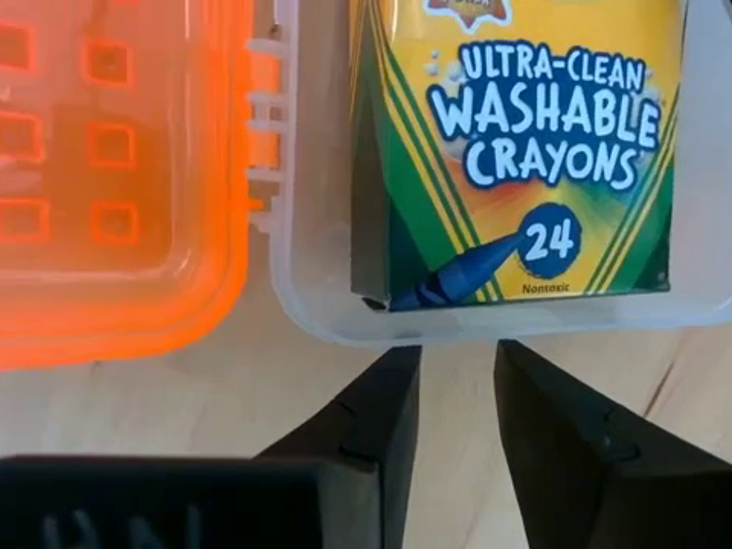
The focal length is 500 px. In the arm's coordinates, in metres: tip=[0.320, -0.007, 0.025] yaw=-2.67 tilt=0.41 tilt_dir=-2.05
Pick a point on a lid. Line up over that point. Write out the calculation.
Lid: at (87, 159)
Spot straight below the gripper: (412, 336)
Gap right in the image ≈ -0.074 m
Gap up in the image ≈ 0.046 m
Image right, in the arm's axes = (cos(yaw), sin(yaw)) = (cos(-2.67), sin(-2.67)) = (-0.891, -0.454)
Image up, in the arm's axes = (-sin(yaw), cos(yaw)) = (0.454, -0.891)
Move = gap right · image right + gap up · image up = -0.074 · (-0.891, -0.454) + 0.046 · (0.454, -0.891) = (0.087, -0.007) m
Goal = tip + move = (0.320, -0.007) + (0.087, -0.007) = (0.407, -0.014) m
Length of the move = √(0.087² + (-0.007)²) = 0.087 m
Lined up before the move (within 0.02 m)? 0.087 ≥ 0.02, so no
